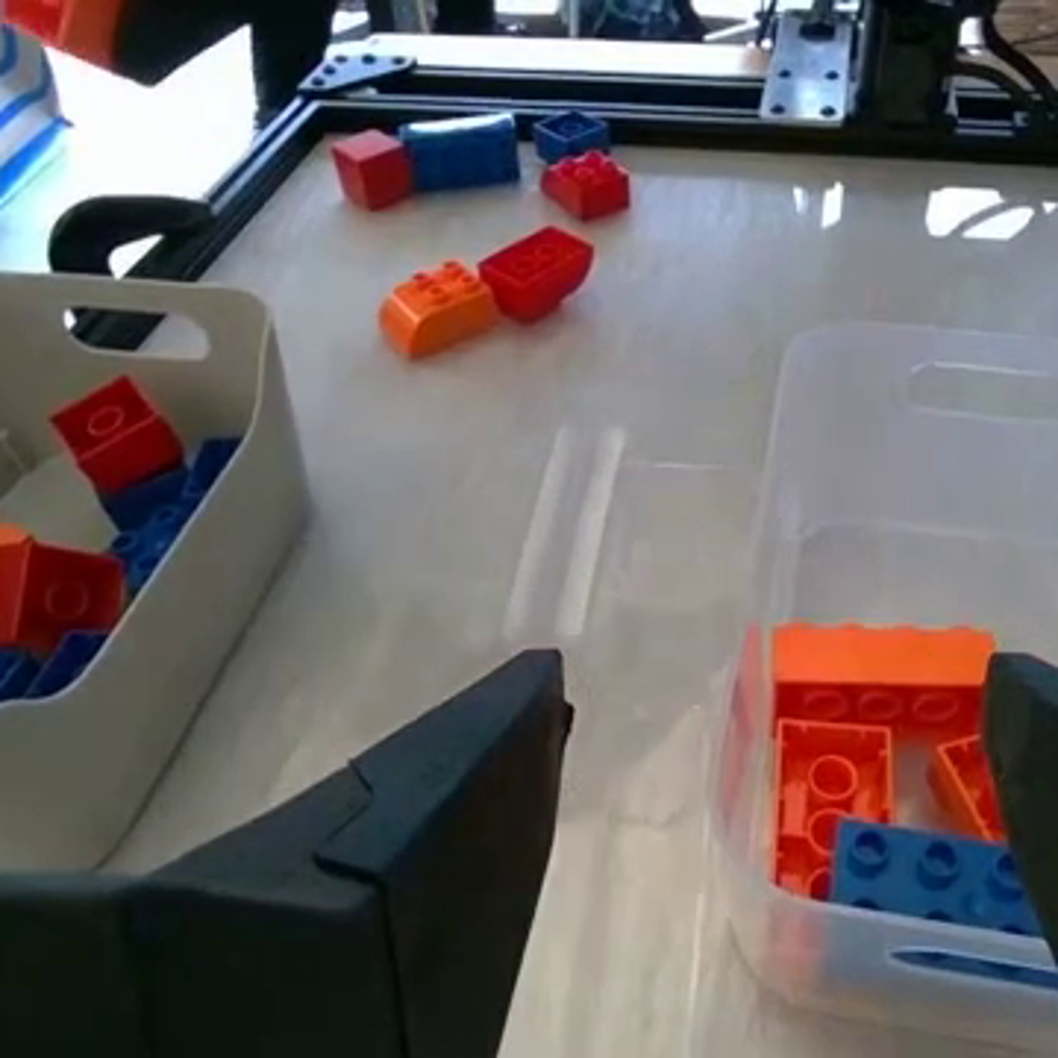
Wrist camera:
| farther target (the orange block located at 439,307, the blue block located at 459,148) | blue block |
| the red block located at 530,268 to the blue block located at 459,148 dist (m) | 0.136 |
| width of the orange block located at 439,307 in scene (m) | 0.050 |
